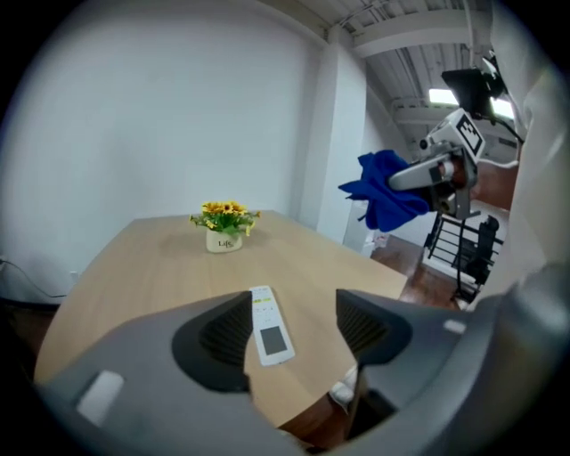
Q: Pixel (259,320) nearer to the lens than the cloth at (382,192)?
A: no
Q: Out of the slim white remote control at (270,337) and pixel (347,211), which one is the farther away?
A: pixel (347,211)
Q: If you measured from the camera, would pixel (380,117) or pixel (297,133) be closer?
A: pixel (297,133)
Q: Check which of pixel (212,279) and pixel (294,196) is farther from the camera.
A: pixel (294,196)
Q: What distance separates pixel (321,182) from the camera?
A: about 101.9 cm
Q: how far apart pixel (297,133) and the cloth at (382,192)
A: about 109.4 cm
